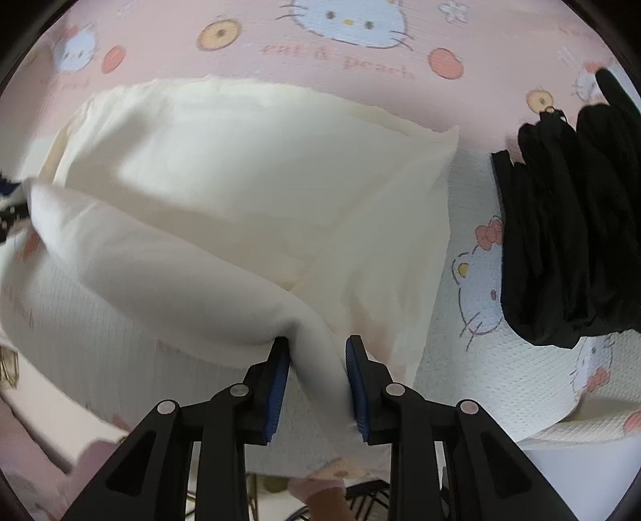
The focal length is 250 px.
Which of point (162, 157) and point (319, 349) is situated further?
point (162, 157)

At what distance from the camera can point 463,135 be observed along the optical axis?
25.2 centimetres

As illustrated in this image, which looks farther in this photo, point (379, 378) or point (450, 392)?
point (450, 392)

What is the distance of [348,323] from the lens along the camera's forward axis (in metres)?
0.18

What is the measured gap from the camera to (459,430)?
5.6cm

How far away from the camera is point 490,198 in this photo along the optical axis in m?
0.23

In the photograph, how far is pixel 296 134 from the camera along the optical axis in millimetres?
226

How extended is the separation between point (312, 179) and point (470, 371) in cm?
23.5

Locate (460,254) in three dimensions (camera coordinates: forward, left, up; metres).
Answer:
(0.215, -0.136, 0.017)

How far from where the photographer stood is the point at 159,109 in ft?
0.73

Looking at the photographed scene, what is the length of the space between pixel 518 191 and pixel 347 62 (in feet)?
0.92

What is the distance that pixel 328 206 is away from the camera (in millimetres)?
210

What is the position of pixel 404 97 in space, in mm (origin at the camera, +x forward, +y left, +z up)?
(254, -111, 232)

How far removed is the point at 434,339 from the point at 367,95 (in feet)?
0.94

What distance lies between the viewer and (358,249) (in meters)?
0.20

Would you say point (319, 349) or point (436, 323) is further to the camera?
point (436, 323)

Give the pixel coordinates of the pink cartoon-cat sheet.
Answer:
(321, 56)

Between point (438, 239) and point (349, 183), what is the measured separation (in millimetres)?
98
